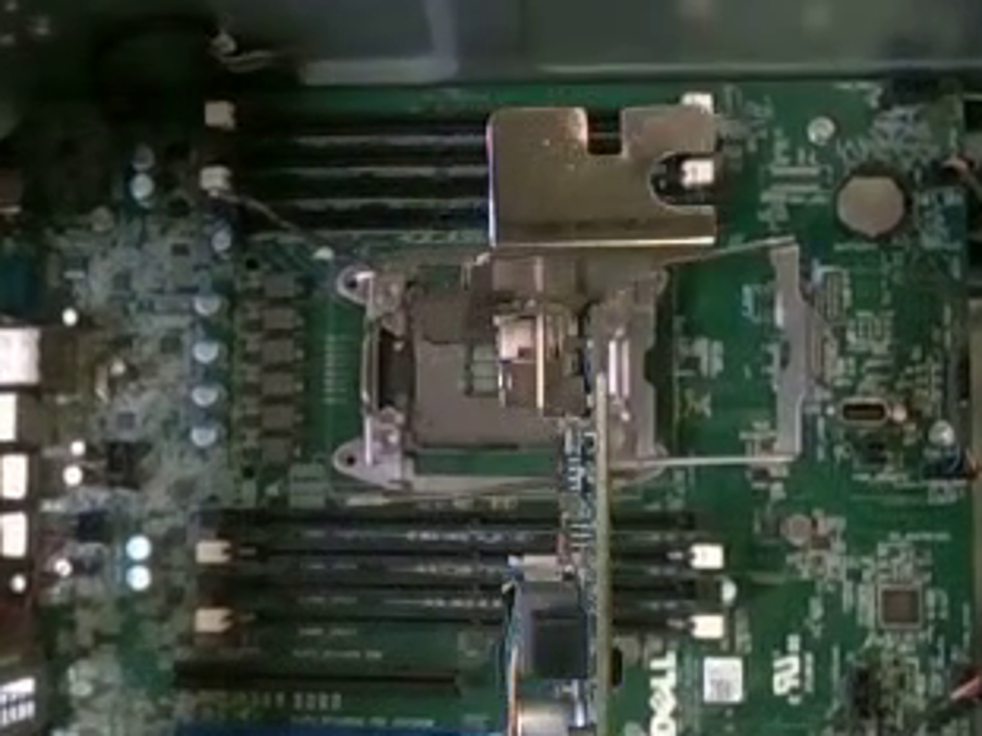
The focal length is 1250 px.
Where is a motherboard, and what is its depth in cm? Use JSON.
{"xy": [311, 481], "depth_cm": 39.2}
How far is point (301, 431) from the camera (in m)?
0.393
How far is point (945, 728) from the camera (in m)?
0.373
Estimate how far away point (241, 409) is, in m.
0.395
